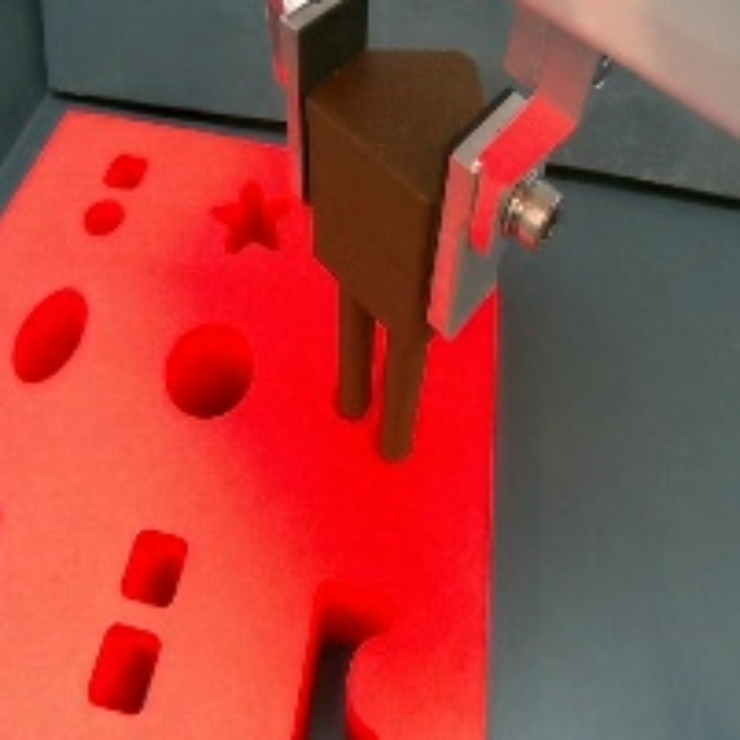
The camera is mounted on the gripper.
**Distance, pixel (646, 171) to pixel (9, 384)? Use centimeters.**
Just about 35.7 cm.

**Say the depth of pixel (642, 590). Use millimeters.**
Estimated at 252 mm.

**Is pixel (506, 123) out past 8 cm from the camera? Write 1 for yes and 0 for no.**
1

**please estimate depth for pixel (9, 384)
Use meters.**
0.221 m.

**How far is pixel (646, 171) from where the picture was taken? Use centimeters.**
Pixel (646, 171) sits about 36.0 cm away.

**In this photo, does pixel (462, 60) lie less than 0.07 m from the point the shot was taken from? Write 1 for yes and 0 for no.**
0

